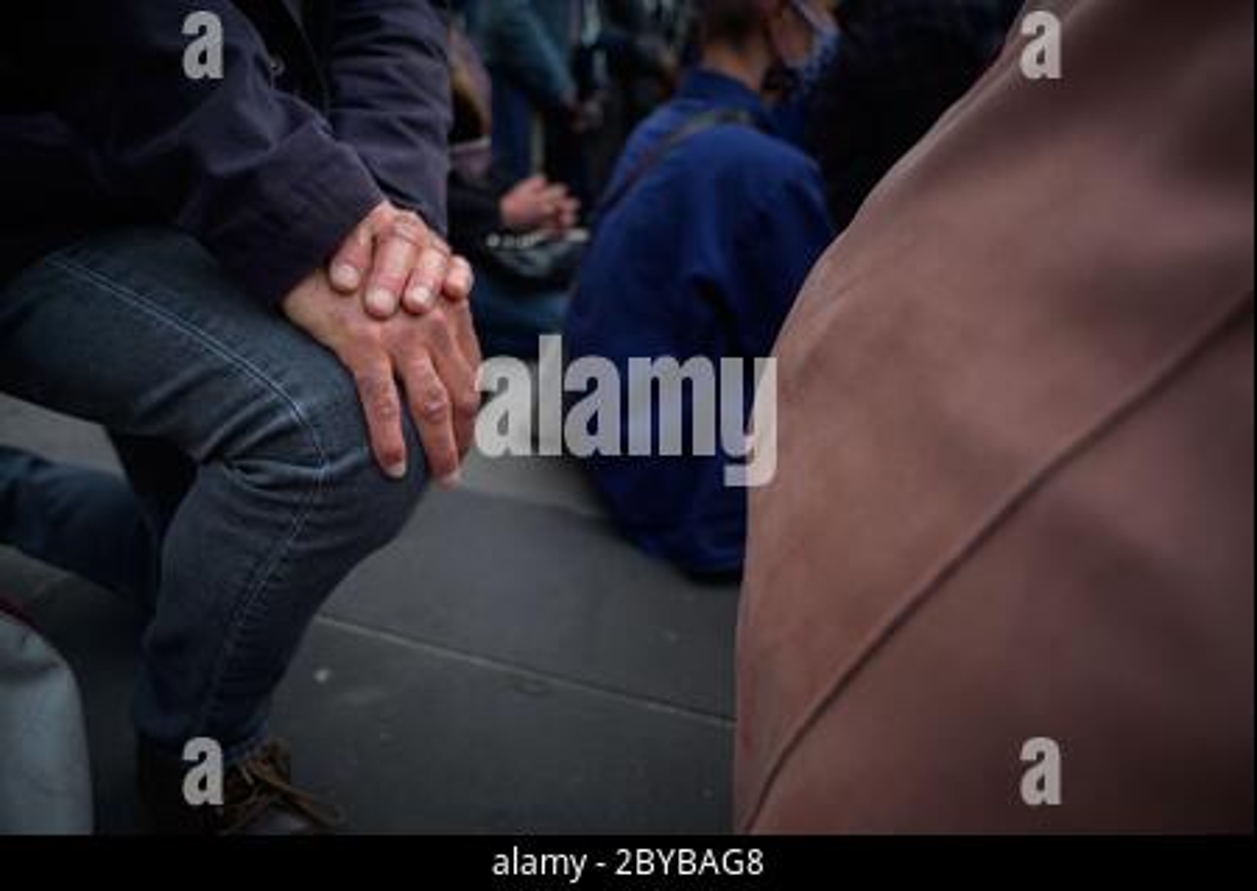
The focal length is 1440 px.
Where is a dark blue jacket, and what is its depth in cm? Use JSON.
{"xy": [694, 294], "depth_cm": 192.0}
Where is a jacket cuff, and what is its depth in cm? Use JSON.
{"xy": [297, 224], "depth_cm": 118.1}
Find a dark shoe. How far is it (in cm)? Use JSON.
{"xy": [241, 797], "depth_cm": 139.1}
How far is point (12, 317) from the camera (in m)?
1.236
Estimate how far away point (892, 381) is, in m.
0.994
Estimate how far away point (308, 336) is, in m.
1.229
